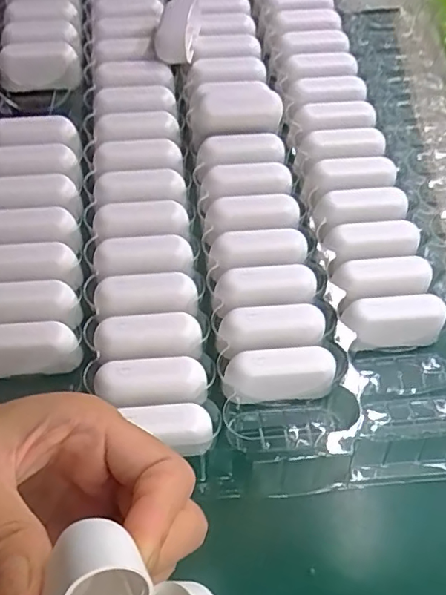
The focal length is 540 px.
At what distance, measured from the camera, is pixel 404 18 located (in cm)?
57.8

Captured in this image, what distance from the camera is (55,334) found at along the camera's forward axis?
0.31 metres

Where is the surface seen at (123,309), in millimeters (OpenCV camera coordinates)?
(-60, 11, 327)

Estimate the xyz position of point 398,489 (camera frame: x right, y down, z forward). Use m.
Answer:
(0.240, 0.265, 0.705)

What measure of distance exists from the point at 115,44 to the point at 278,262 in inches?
9.96

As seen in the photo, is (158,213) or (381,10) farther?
(381,10)

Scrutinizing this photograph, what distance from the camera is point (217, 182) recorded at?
401 millimetres

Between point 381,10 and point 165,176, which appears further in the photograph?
point 381,10

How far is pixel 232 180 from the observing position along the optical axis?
1.320ft

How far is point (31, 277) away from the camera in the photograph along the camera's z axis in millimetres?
339

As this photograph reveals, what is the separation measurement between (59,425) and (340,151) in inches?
12.34

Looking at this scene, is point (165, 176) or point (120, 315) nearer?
point (120, 315)

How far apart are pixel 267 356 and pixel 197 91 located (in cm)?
24.1

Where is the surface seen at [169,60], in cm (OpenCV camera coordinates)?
(-4.4, -17.2, 47.7)

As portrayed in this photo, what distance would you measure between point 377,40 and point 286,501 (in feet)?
1.86

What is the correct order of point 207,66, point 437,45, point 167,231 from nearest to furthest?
point 167,231
point 207,66
point 437,45

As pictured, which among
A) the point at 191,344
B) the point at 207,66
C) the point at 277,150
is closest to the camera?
the point at 191,344

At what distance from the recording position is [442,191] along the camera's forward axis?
439 mm

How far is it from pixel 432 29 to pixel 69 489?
1.738 feet

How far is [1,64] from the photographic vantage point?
0.49 metres

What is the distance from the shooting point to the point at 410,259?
0.36m

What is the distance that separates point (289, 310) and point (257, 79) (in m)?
0.22

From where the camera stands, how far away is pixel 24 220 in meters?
0.37
